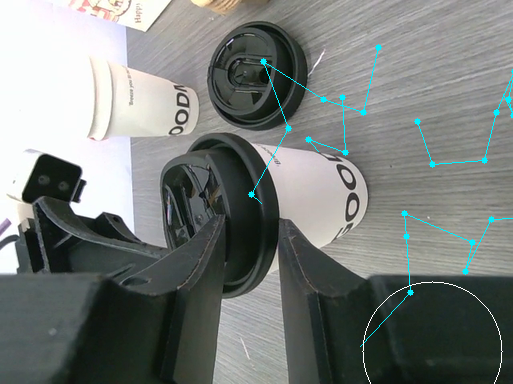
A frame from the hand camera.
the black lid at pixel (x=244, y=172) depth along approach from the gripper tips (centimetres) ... 1.8
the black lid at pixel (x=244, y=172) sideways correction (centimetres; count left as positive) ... 0.3
